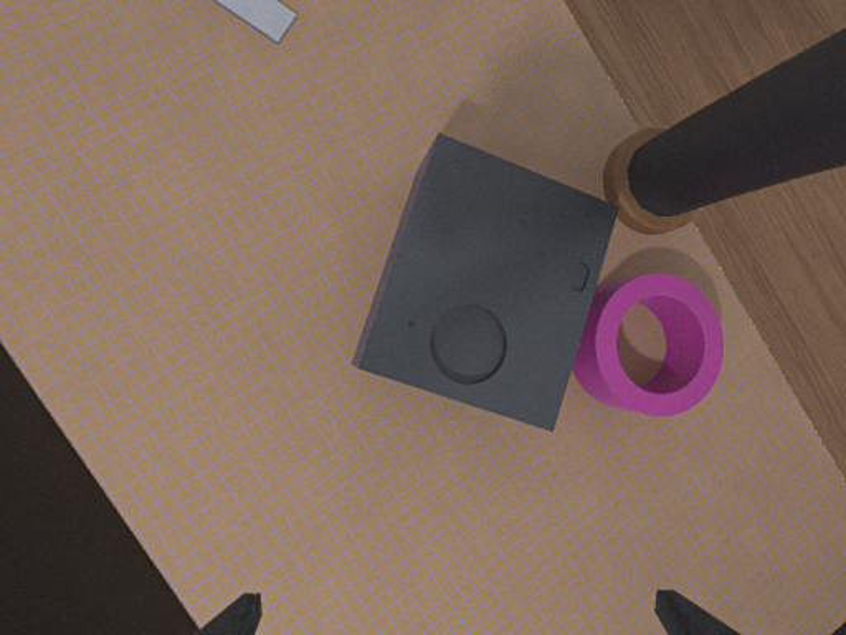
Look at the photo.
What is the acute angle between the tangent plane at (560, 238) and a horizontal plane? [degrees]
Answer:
0°
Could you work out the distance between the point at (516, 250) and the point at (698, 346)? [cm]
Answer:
18.3 cm
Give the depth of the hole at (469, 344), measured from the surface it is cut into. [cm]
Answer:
0.9 cm
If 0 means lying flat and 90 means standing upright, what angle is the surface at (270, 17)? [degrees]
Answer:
0°
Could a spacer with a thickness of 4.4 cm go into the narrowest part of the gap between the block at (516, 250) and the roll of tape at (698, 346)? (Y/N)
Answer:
N
